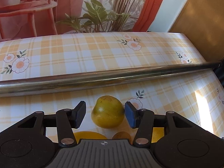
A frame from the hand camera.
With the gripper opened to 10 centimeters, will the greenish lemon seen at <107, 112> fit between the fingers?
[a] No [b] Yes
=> [b]
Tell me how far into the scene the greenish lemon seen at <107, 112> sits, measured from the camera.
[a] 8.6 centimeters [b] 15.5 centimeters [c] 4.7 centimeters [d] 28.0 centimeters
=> [b]
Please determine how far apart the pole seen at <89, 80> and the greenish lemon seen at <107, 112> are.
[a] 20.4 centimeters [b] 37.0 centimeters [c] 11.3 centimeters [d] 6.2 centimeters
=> [d]
